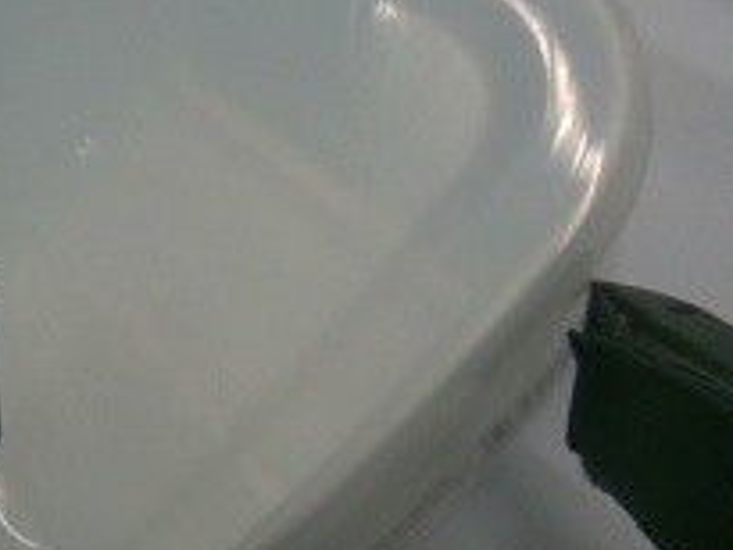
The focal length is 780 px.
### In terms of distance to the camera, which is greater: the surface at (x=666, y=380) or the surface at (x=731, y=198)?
The surface at (x=731, y=198) is the farther one.

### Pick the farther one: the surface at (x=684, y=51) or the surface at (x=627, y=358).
I think the surface at (x=684, y=51).

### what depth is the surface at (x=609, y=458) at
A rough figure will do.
The depth is 0.09 m.

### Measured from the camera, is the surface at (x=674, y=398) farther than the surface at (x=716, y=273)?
No

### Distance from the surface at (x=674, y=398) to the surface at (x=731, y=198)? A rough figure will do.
Roughly 0.09 m.

